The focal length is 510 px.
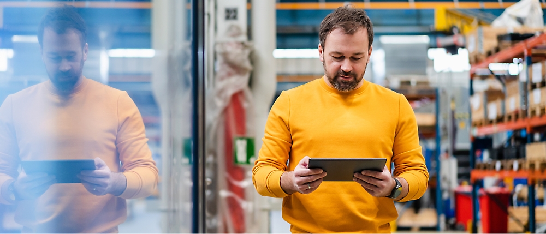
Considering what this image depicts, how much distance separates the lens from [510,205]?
7.57 metres

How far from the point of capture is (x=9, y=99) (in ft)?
4.36

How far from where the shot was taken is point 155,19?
2.33 metres

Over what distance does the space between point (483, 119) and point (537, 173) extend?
1709 millimetres

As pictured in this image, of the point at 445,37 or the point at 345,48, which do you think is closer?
the point at 345,48

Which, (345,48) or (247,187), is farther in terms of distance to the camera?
(247,187)

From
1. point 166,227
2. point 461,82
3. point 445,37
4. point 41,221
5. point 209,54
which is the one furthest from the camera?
point 461,82

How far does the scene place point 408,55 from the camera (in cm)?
950

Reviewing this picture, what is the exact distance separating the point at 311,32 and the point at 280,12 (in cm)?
137

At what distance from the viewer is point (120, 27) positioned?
1.77 m

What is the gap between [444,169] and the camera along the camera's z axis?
10188 mm

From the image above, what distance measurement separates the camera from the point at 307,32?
14008 mm

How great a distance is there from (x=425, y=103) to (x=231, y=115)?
7.33 m

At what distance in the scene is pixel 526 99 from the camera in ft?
19.1

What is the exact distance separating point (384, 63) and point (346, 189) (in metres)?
8.06

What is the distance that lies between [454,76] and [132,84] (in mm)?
14348

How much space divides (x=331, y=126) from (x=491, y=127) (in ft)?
18.4

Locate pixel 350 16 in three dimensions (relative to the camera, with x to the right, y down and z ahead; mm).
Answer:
(282, -366, 1831)

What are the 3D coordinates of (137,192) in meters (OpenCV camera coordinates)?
(-0.50, 0.28, 1.86)

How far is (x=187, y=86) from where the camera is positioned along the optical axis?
3.23 m

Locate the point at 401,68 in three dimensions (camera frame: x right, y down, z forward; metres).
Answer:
(2.41, -0.91, 9.52)

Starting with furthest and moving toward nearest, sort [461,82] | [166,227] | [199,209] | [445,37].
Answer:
[461,82] > [445,37] > [199,209] > [166,227]

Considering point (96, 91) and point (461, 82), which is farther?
point (461, 82)
